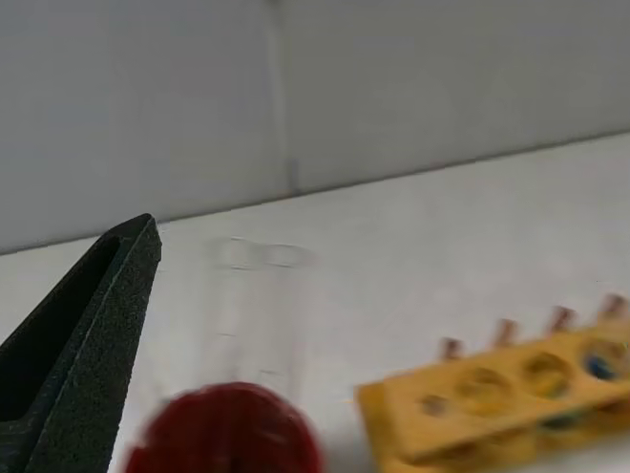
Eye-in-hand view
How far is the spot at (568, 305) from the spot at (418, 244)? Report lengths in inches.

4.2

What depth would a depth sensor at the camera report for the spot at (612, 341)? Report lengths in inches.

10.8

What's the camera's distance to the spot at (180, 237)? Report lengths in inches.

17.3

Does the spot at (428, 54) lie beyond 7 inches of the camera?

Yes

Say whether the spot at (568, 305) is located less than 26 inches from the camera that shot this.

Yes

What's the camera's distance to the spot at (592, 40)? Report lengths in inches.

15.5

